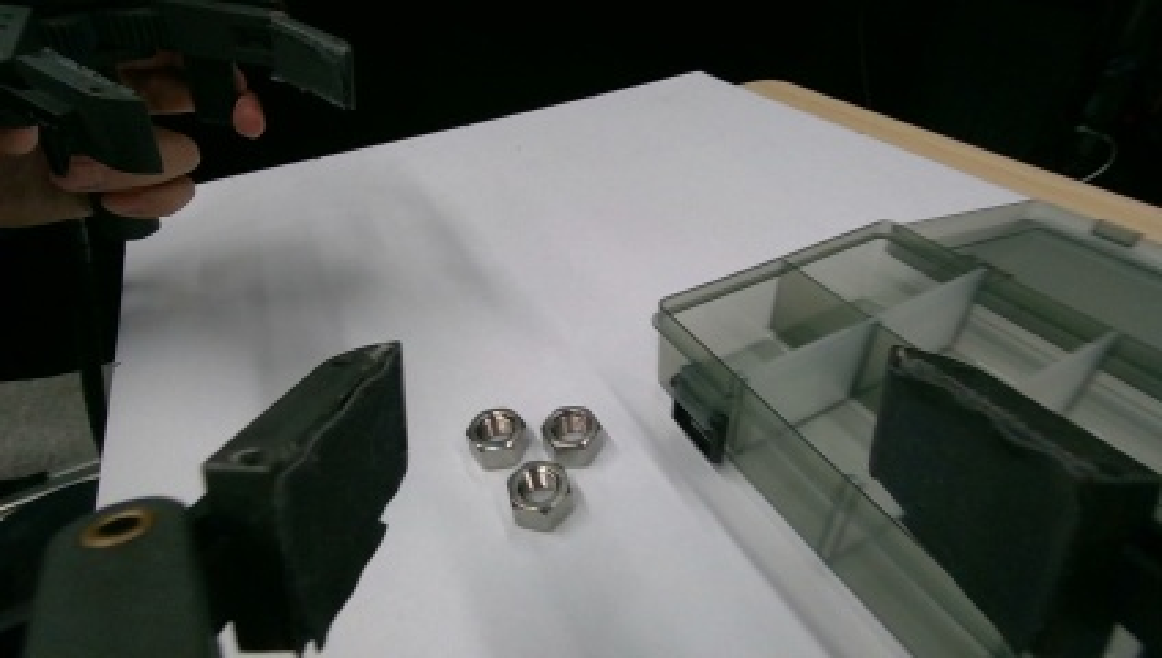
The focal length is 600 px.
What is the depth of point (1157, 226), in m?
0.327
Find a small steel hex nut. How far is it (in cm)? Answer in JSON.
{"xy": [574, 437], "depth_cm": 23.1}
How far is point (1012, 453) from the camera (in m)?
0.068
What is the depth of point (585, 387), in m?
0.257
